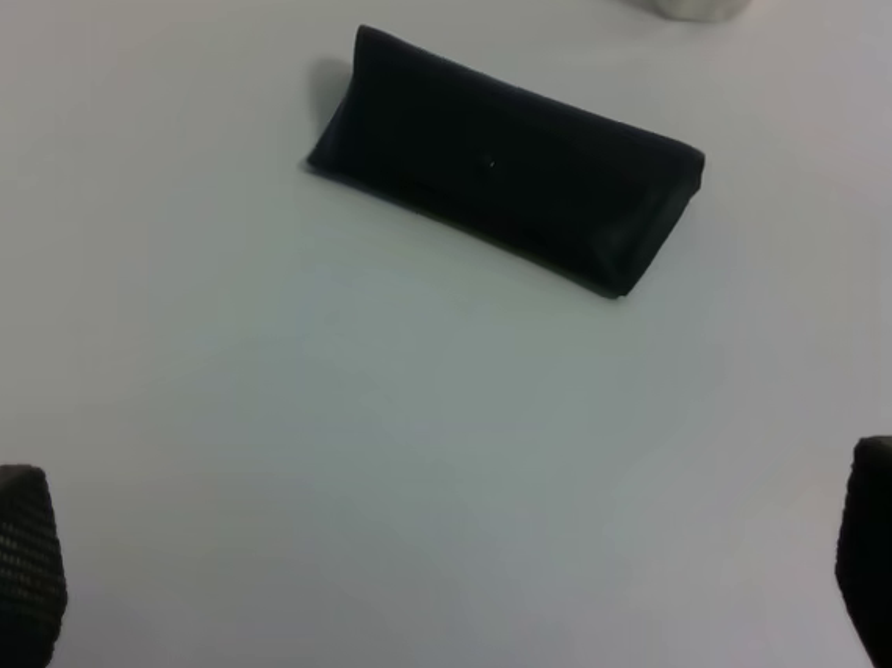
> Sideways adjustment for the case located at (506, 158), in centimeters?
Right 3.5 cm.
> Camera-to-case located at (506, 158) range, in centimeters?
39.8 cm.
